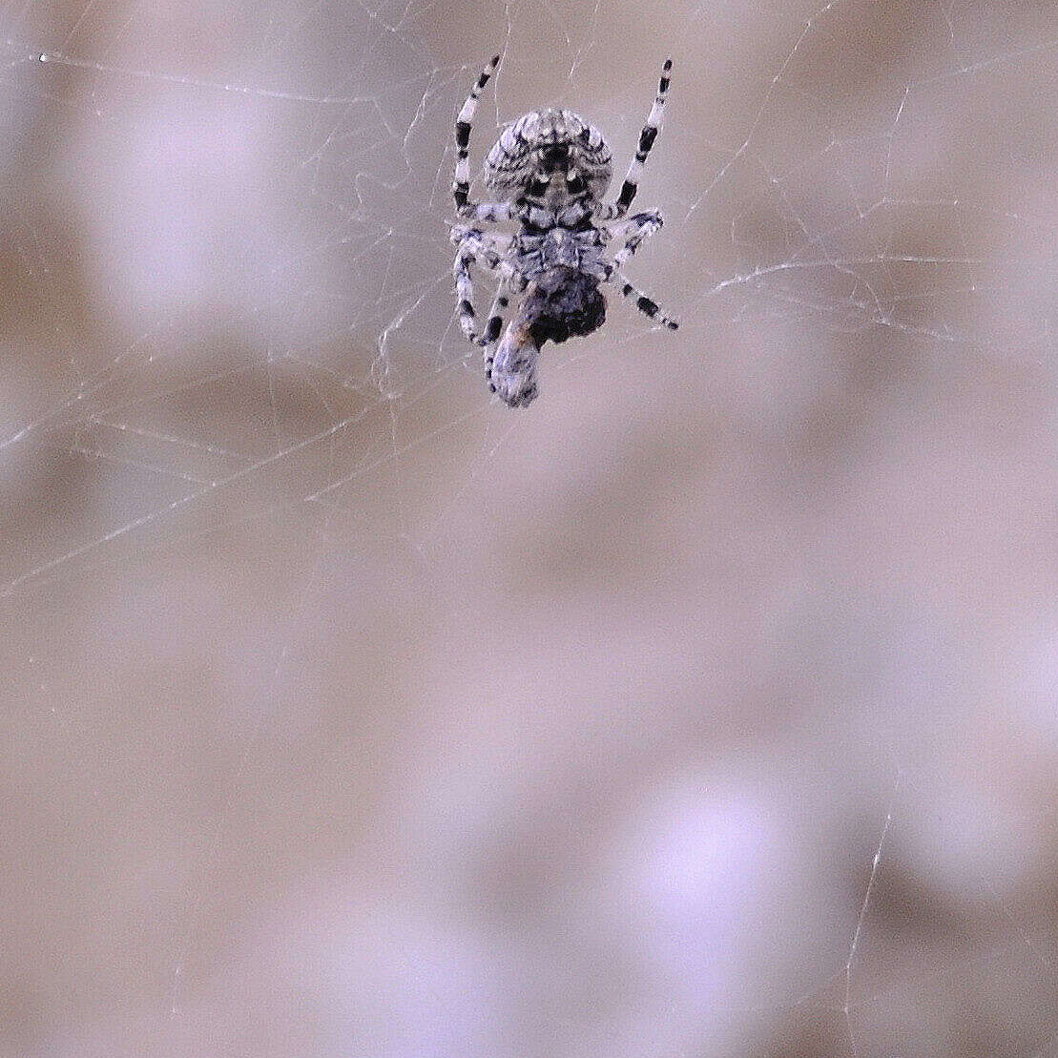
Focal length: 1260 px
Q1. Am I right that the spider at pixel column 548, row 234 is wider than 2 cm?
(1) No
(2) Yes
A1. (1)

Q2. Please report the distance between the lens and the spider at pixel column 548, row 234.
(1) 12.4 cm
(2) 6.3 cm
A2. (2)

